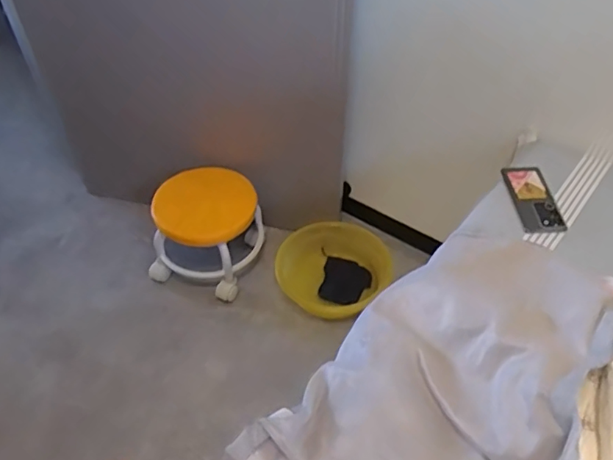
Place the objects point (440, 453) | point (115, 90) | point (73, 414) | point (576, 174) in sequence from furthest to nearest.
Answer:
point (115, 90), point (73, 414), point (576, 174), point (440, 453)

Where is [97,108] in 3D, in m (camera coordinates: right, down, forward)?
(-0.652, -0.379, 1.654)

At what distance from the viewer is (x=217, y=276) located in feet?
4.400

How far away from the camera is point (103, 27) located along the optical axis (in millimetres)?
1512

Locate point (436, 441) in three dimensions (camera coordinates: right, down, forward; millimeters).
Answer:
(156, 254, 637)

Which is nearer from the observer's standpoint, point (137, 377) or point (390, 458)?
point (390, 458)

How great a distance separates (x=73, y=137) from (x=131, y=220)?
1.173 ft

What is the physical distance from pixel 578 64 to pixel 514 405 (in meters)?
0.969

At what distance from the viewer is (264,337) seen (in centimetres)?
132.0

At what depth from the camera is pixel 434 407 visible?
2.162 ft

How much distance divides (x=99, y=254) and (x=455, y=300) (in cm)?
107.5

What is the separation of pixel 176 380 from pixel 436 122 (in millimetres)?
923

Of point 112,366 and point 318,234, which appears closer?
point 112,366

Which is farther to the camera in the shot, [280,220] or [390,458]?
[280,220]

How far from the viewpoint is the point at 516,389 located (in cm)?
60.6

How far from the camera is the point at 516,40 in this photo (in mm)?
1276

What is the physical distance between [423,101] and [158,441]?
1.038 metres

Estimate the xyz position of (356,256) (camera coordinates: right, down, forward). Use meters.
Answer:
(0.136, 0.072, 1.429)

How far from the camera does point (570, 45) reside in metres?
1.244

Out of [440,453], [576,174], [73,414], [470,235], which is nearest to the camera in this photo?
[440,453]

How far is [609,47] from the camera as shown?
1213 millimetres

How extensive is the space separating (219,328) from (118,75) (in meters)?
0.857

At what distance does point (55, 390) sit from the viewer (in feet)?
4.066
